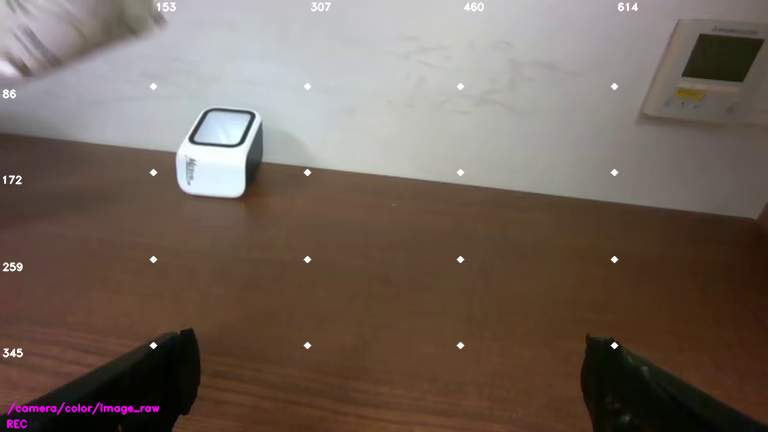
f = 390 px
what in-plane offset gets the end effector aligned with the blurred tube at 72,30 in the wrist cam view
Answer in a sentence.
Aiming the tool tip at the blurred tube at 72,30 without moving forward requires 17.1 centimeters to the left and 7.5 centimeters up.
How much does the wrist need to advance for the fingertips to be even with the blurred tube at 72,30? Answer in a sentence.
The axial distance from the jaws to the blurred tube at 72,30 is 16.2 centimeters.
